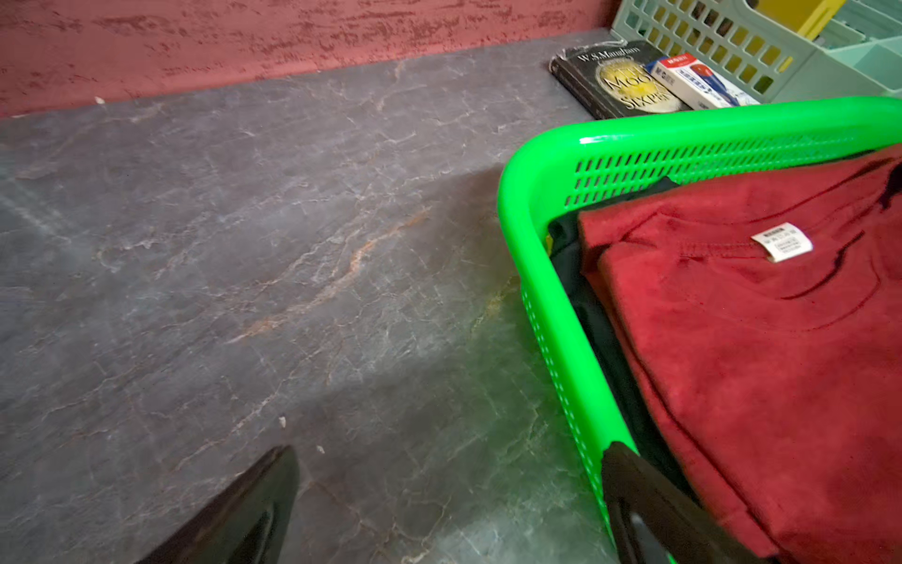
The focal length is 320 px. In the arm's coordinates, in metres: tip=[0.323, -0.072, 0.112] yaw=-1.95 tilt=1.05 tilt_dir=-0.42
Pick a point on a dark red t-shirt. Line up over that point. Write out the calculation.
Dark red t-shirt: pixel (762, 347)
Going straight down, the gripper lands at: (436, 478)
Error right in the image: about 0.176 m
Error up in the image: about 0.055 m
Image right, in the arm's axes = (cos(yaw), sin(yaw)) = (cos(-1.95), sin(-1.95)) = (-0.370, -0.929)
Image up, in the arm's axes = (-sin(yaw), cos(yaw)) = (0.929, -0.370)
Move = error right * image right + error up * image up = 0.176 * (-0.370, -0.929) + 0.055 * (0.929, -0.370) = (-0.014, -0.184) m
Target = tip + move = (0.323, -0.072) + (-0.014, -0.184) = (0.309, -0.256) m
Distance to move = sqrt((-0.014)^2 + (-0.184)^2) = 0.185 m
Lined up before the move (within 0.02 m)? 0.185 >= 0.02, so no
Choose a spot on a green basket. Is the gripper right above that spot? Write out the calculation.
Green basket: pixel (584, 163)
Going straight down, the gripper lands at: (436, 478)
Error right in the image: about 0.088 m
Error up in the image: about 0.159 m
Image right, in the arm's axes = (cos(yaw), sin(yaw)) = (cos(-1.95), sin(-1.95)) = (-0.370, -0.929)
Image up, in the arm's axes = (-sin(yaw), cos(yaw)) = (0.929, -0.370)
Move = error right * image right + error up * image up = 0.088 * (-0.370, -0.929) + 0.159 * (0.929, -0.370) = (0.115, -0.141) m
Target = tip + move = (0.323, -0.072) + (0.115, -0.141) = (0.438, -0.213) m
Distance to move = sqrt(0.115^2 + (-0.141)^2) = 0.182 m
Lined up (within 0.02 m)? 0.182 >= 0.02, so no
